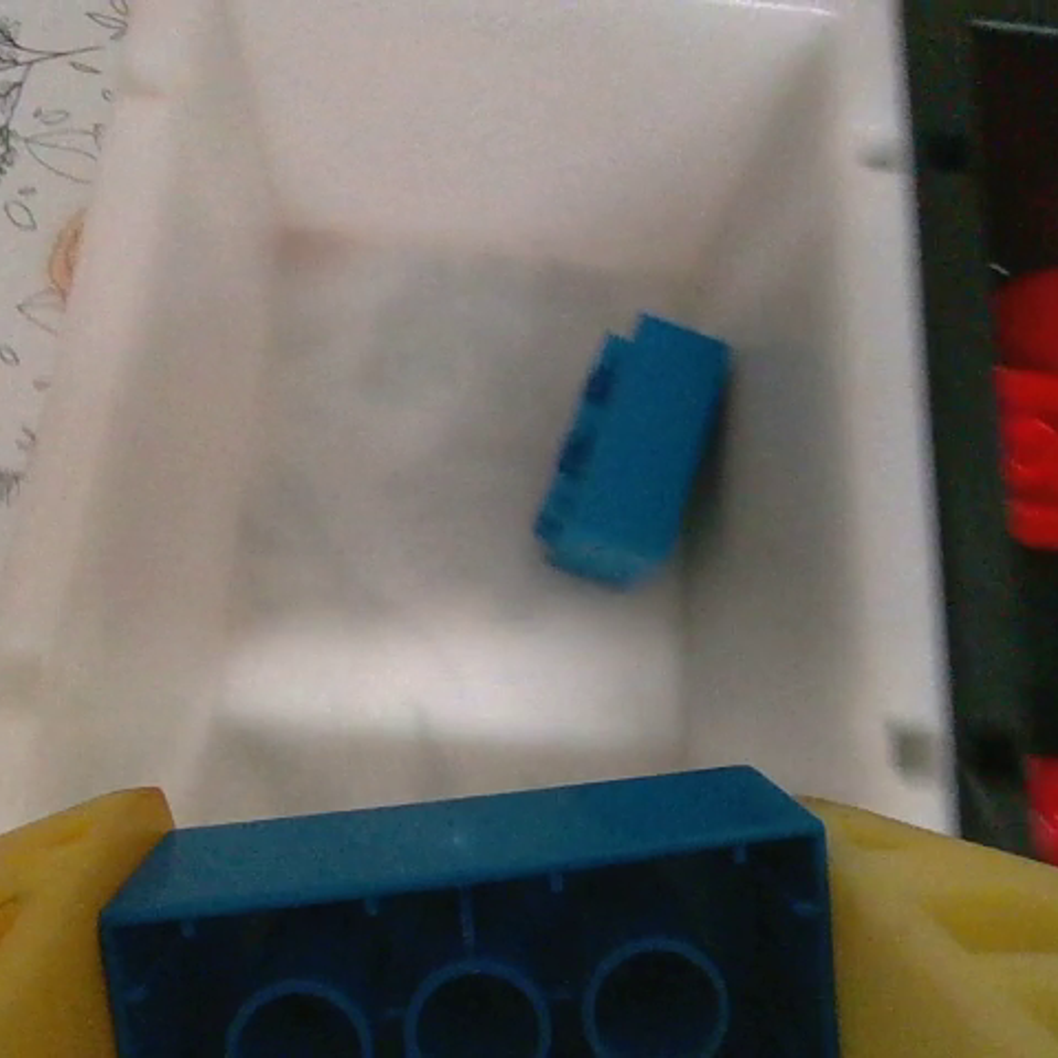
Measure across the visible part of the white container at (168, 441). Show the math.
Physical span ≈ 12.1 cm
Edge pixels: (48, 421), (925, 413)
Span in pixels = √((925 - 48)² + (421 - 413)²) = 877 px
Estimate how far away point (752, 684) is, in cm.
14.6
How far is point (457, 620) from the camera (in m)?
0.186
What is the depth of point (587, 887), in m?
0.069
